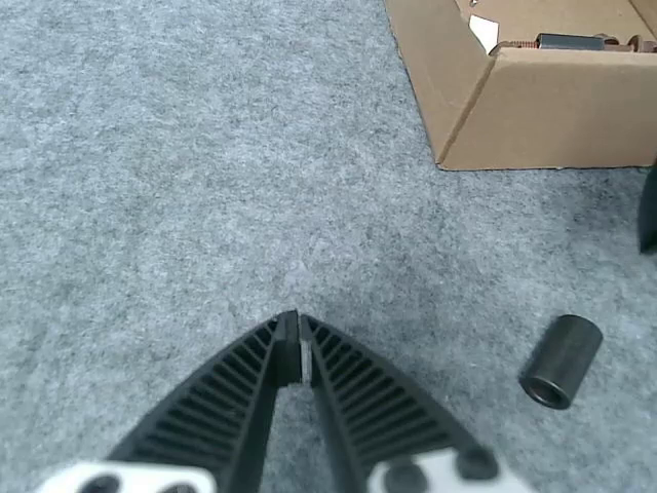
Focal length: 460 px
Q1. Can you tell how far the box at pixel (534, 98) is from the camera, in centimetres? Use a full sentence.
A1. The estimated depth of the box at pixel (534, 98) from the camera is 17.3 cm.

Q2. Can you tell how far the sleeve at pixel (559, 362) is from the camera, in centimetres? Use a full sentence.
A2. The estimated depth of the sleeve at pixel (559, 362) from the camera is 15.7 cm.

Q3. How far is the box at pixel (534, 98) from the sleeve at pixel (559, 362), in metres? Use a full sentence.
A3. Between the box at pixel (534, 98) and the sleeve at pixel (559, 362), the distance is 0.095 m.

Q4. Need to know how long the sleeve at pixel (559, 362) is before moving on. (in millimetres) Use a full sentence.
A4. Based on the photo, the length of the sleeve at pixel (559, 362) is estimated at 34 mm.

